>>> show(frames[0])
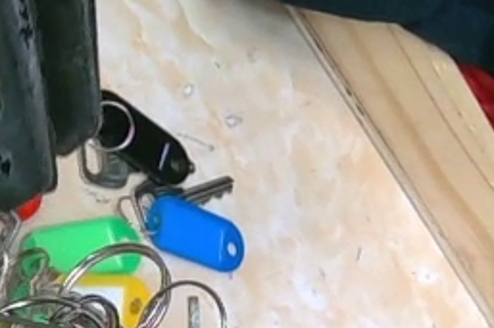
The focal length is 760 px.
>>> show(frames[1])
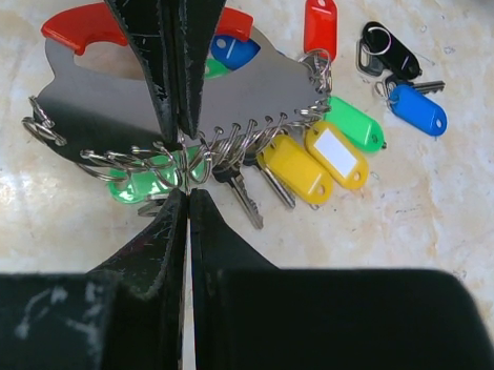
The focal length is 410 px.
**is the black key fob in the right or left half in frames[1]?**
right

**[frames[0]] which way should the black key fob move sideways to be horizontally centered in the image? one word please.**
right

